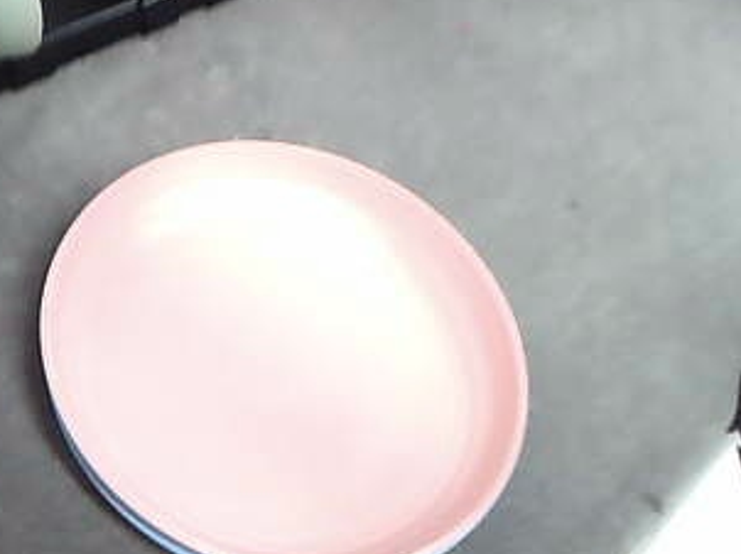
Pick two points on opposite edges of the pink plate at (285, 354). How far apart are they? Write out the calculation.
Actual size ~ 19.9 cm
Edge pixels: (45, 365), (523, 365)
Apparent size = 523 - 45 = 478 px
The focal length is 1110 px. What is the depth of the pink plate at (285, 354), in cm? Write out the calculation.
Depth = focal length * actual size / apparent size = 1110 * 19.9 / 478 = 46.2 cm
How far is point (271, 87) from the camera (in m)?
0.587
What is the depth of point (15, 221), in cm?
49.2
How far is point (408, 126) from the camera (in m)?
0.592
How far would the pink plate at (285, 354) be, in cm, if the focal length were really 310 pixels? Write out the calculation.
Depth = focal length * actual size / apparent size = 310 * 19.9 / 478 = 12.9 cm
